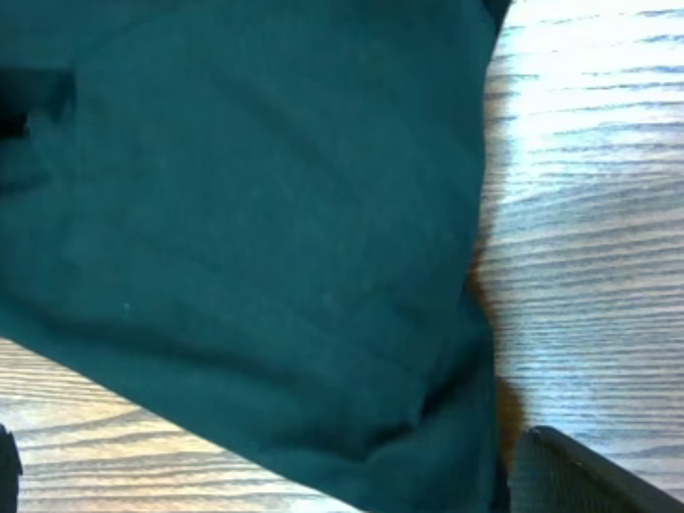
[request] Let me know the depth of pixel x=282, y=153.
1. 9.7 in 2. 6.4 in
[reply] 1
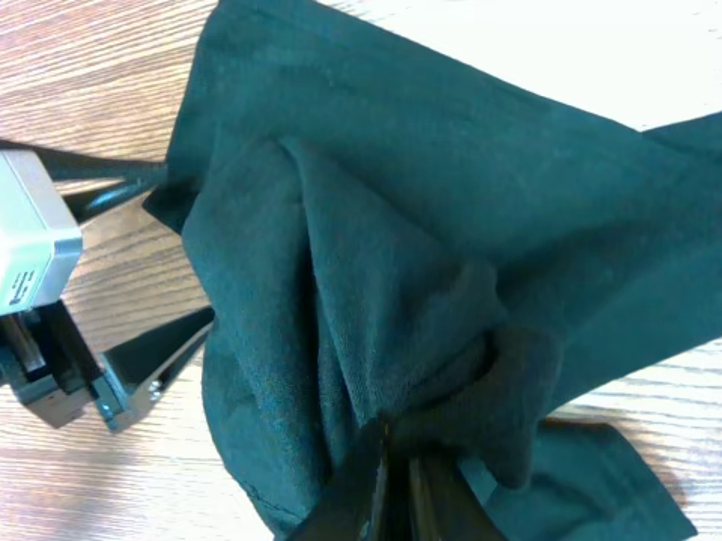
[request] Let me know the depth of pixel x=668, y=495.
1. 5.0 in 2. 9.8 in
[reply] 2
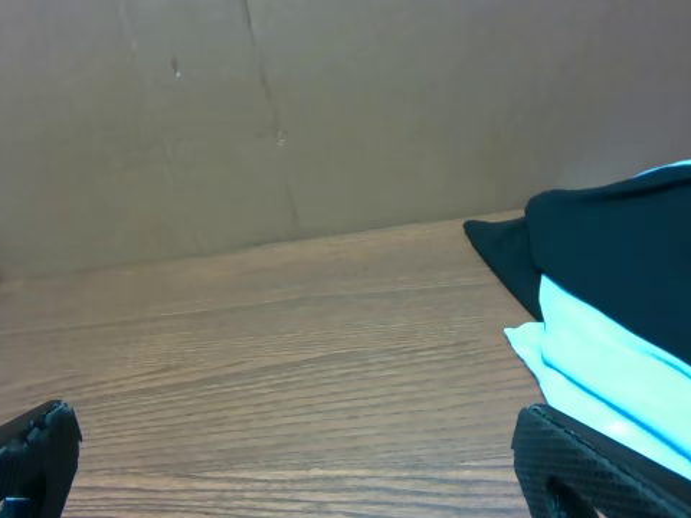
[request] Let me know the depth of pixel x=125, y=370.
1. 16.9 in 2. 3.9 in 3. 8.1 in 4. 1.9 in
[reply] 1
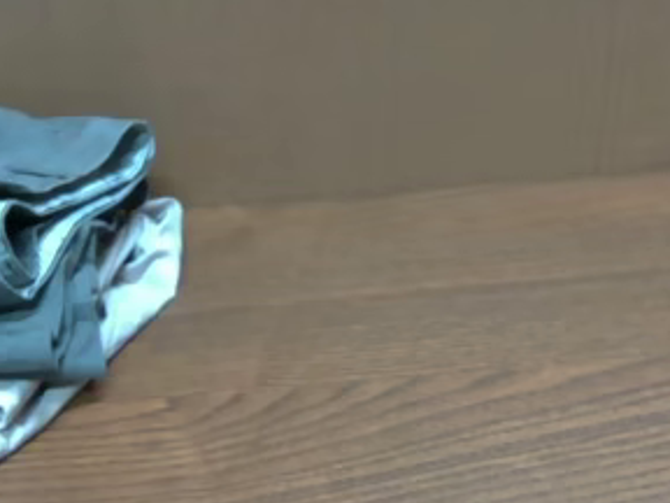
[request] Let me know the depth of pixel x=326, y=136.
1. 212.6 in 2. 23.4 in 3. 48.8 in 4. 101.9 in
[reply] 2
